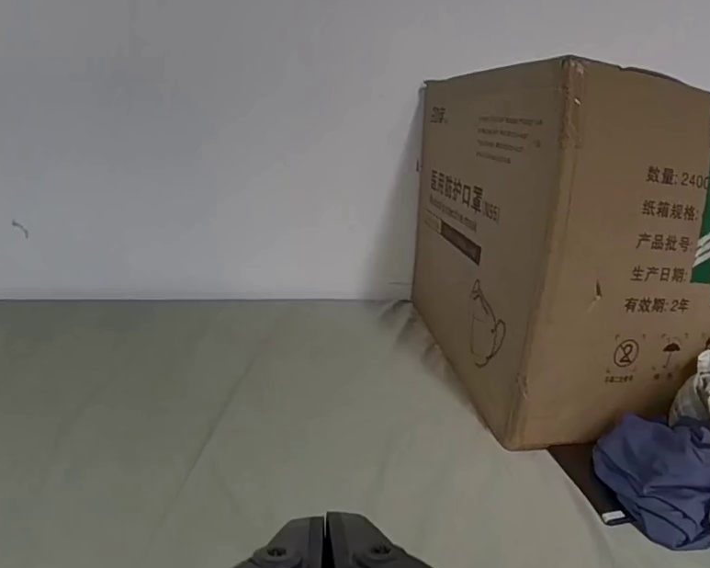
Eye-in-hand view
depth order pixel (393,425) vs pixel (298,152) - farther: Pixel (298,152)
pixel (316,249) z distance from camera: 46.3 inches
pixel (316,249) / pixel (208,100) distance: 16.0 inches
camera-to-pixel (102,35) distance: 37.7 inches
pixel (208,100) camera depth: 40.9 inches
